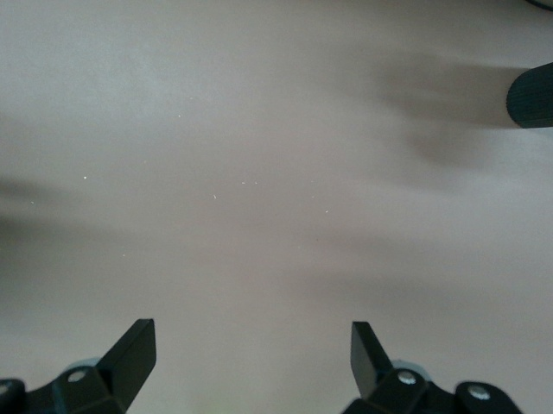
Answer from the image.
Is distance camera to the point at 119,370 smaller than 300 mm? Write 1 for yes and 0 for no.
1

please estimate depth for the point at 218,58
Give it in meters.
approx. 0.529 m

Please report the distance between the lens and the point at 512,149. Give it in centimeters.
approx. 56.3 cm

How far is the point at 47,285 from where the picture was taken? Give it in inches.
approx. 23.5 in

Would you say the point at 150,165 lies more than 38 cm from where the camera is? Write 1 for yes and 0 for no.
1

